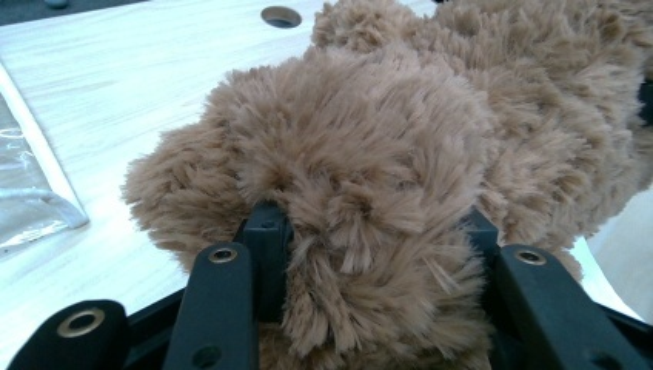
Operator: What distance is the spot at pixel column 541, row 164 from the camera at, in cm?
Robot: 10.6
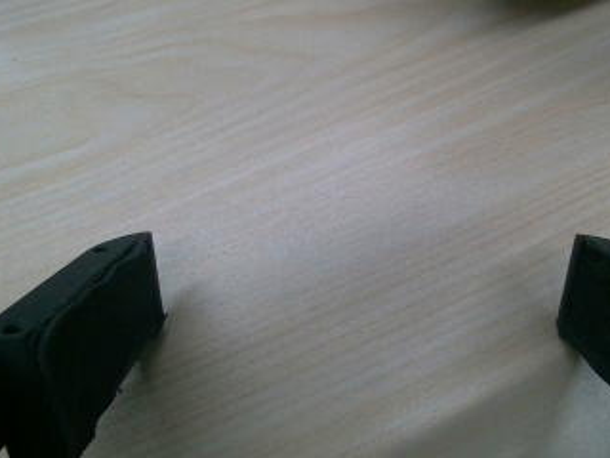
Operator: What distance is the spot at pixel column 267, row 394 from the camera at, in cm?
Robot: 9.2
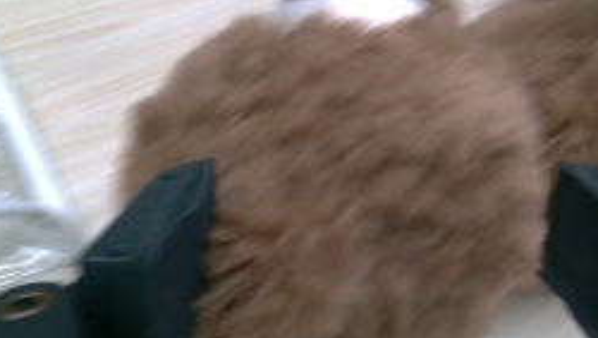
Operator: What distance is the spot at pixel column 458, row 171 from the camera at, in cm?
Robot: 9.0
